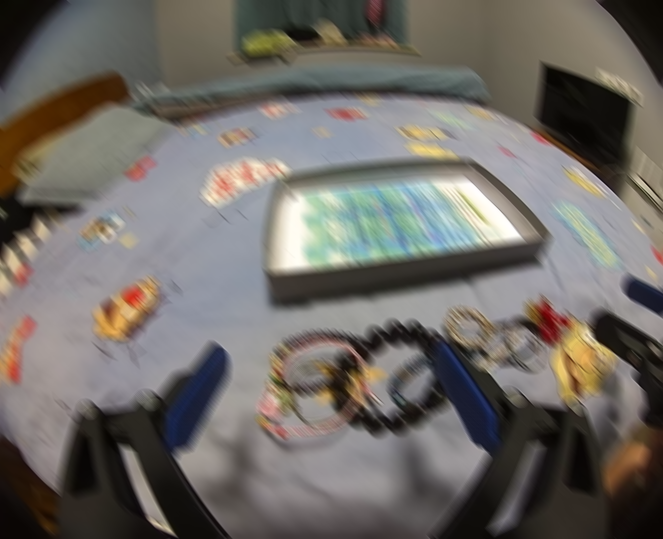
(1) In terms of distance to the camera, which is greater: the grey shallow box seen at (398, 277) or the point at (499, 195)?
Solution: The point at (499, 195)
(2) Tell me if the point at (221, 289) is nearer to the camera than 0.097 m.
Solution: No
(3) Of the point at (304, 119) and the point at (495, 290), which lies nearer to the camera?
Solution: The point at (495, 290)
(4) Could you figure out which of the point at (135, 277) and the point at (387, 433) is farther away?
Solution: The point at (135, 277)
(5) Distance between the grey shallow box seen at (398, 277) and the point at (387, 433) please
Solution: 0.126 m
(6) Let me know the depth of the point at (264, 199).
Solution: 0.350 m
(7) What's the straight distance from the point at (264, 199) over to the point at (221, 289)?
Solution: 0.166 m
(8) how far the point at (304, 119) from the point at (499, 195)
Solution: 0.606 m
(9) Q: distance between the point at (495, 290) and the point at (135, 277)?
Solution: 0.412 m
